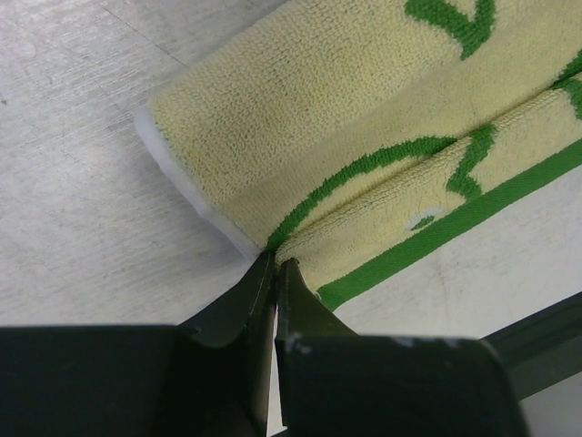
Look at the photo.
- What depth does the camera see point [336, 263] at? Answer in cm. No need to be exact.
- Estimated at 15 cm.
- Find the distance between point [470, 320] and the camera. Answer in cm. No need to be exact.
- Somewhere near 24 cm.
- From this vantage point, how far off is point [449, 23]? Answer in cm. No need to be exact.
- I'd say 11 cm.
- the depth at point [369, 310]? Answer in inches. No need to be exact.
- Roughly 8 in.
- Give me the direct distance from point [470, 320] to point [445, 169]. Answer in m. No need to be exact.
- Approximately 0.14 m.
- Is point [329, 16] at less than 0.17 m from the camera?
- Yes
